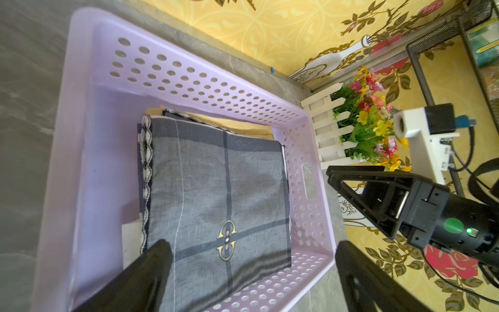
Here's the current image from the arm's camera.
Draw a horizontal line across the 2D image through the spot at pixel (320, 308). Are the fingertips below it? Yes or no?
no
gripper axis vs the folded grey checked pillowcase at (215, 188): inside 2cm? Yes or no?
no
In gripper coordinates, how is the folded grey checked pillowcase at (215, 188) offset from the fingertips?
4.1cm left, 4.1cm down, 10.2cm forward
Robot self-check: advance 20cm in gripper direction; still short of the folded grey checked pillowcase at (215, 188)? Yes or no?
no
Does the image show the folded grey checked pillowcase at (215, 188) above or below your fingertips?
above
